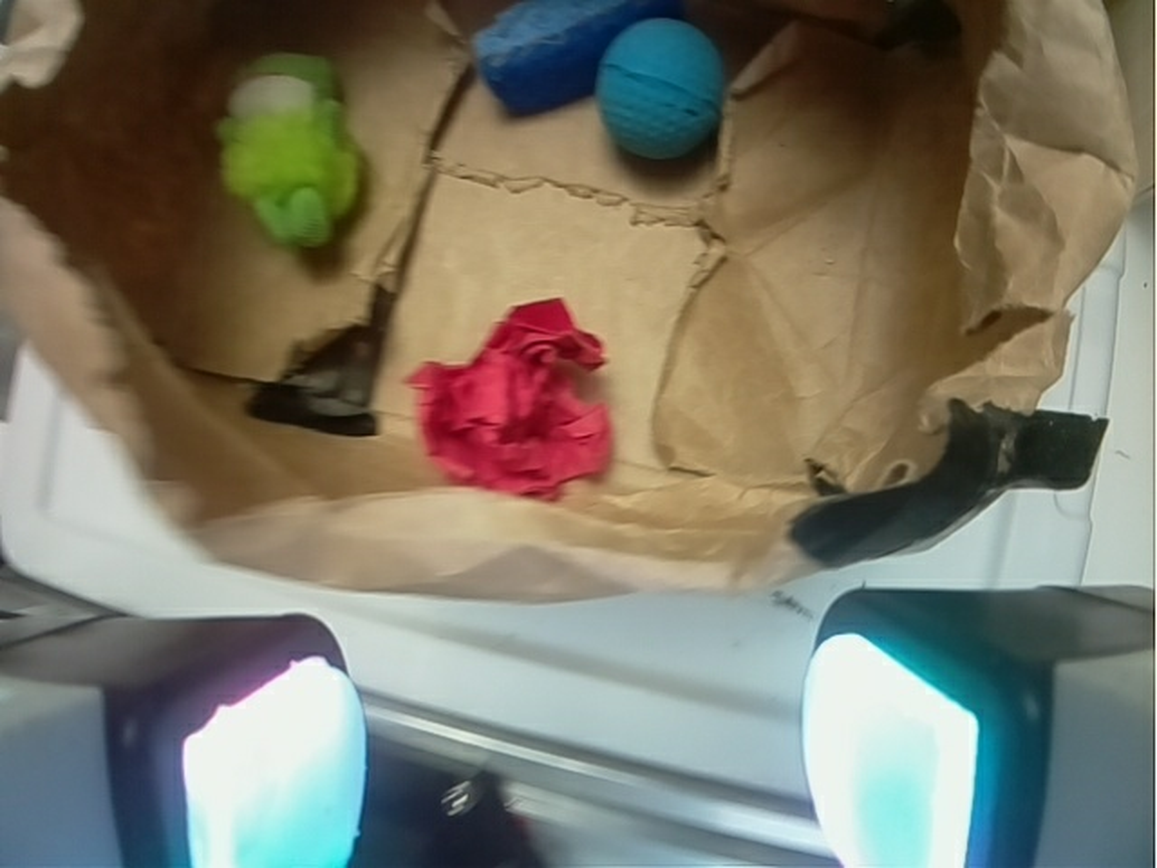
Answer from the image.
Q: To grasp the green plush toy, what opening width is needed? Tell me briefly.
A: The width of the green plush toy is 4.3 centimetres.
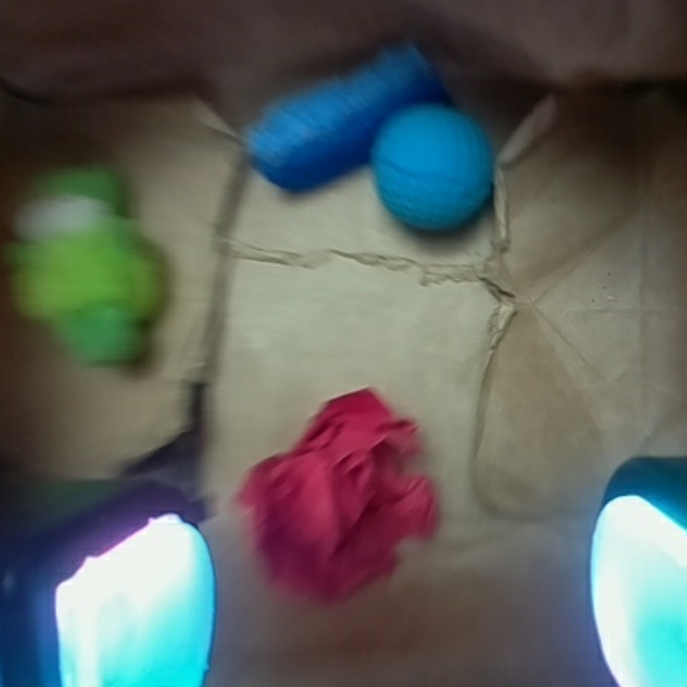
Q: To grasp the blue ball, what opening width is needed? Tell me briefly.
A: The width of the blue ball is 3.7 centimetres.
